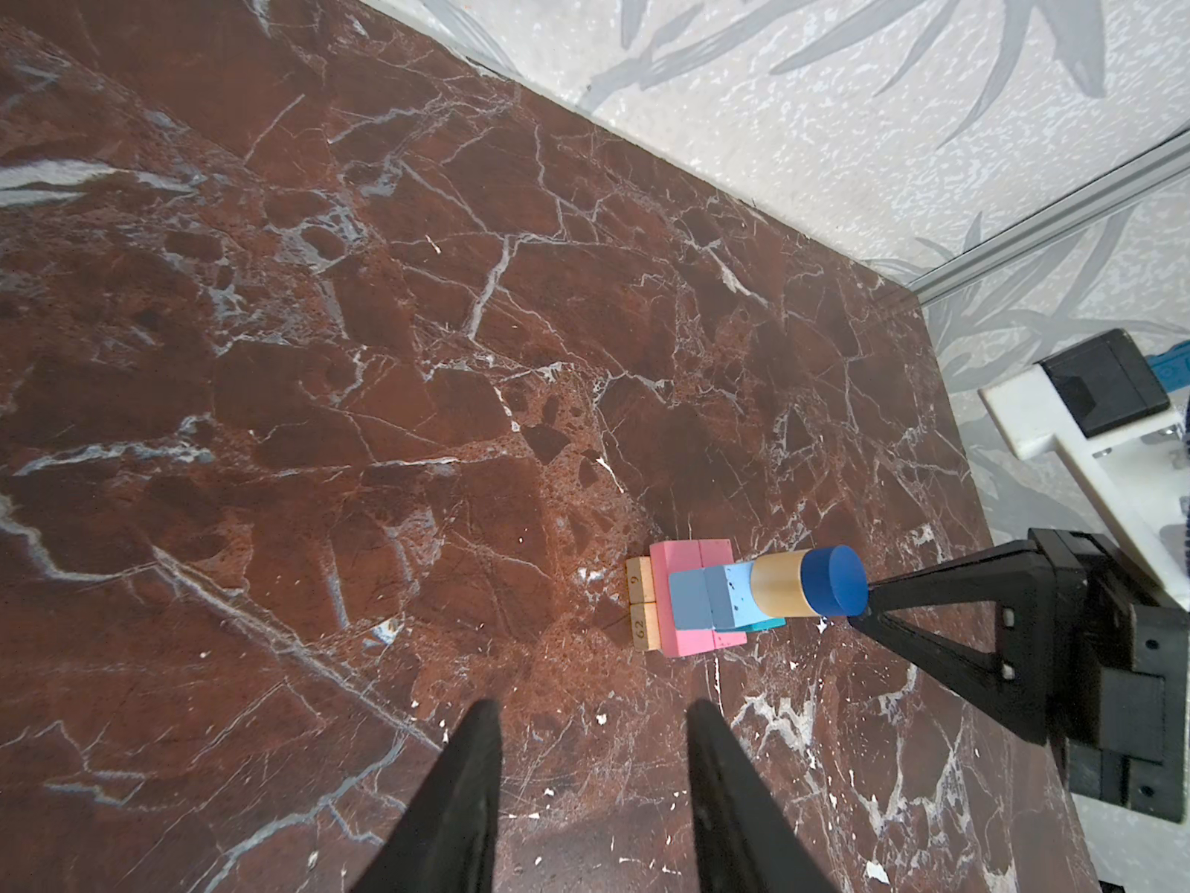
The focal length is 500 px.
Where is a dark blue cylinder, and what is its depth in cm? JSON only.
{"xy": [833, 592], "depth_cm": 22.5}
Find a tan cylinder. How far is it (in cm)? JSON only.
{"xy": [779, 592], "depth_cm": 24.7}
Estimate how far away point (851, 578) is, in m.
0.23
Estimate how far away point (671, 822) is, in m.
0.28
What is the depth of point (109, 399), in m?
0.20
